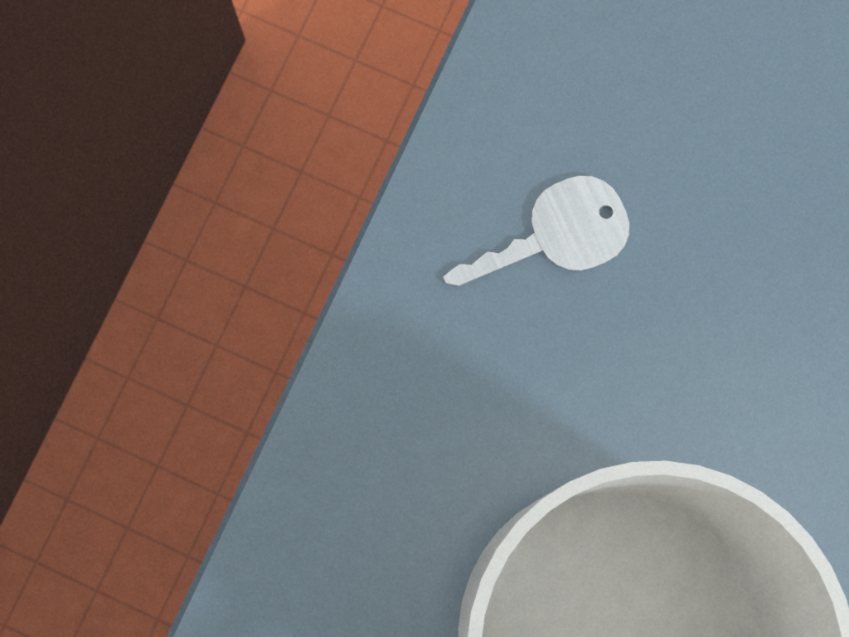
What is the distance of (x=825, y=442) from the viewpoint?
1.203 feet

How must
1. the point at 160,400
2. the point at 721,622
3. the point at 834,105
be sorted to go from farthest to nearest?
the point at 160,400
the point at 834,105
the point at 721,622

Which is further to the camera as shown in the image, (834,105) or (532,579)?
(834,105)

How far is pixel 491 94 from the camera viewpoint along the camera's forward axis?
385 millimetres

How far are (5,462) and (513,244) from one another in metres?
0.747

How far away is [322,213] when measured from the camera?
1124mm

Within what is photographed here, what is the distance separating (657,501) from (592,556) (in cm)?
2.3

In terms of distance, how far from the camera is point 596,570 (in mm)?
357

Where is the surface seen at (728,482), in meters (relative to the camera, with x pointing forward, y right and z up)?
(0.289, 0.066, -0.036)

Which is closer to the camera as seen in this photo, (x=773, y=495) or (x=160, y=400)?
(x=773, y=495)

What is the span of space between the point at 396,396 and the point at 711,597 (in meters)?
0.101

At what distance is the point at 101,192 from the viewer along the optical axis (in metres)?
0.972

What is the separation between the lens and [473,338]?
14.65 inches

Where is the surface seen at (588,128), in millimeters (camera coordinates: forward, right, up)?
(383, 47, 55)

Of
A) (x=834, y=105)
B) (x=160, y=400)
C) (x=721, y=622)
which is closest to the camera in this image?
(x=721, y=622)

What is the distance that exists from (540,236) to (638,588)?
100 mm

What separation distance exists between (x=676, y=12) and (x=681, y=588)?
0.543ft

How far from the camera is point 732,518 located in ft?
1.054

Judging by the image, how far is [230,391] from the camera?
1.097 meters

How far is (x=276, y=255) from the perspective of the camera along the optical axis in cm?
111.7

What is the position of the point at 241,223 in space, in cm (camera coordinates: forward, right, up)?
(112.2, -15.4, 8.0)

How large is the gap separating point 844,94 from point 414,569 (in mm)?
183

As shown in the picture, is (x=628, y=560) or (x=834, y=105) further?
(x=834, y=105)
